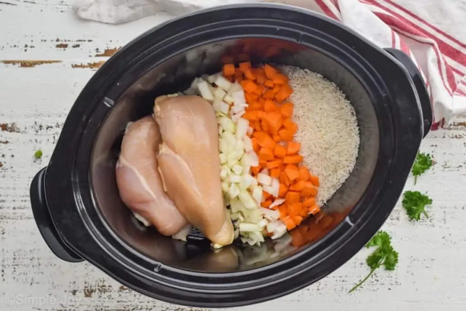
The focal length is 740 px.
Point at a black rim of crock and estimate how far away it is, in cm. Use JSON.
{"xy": [239, 281], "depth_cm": 73.7}
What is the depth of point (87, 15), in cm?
87.0
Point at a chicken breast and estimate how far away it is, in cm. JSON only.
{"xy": [193, 163], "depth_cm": 78.0}
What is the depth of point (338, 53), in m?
0.73
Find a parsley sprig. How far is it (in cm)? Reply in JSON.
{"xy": [380, 255], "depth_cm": 87.9}
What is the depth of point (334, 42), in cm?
72.2
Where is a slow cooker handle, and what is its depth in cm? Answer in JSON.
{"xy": [48, 220], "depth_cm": 74.2}
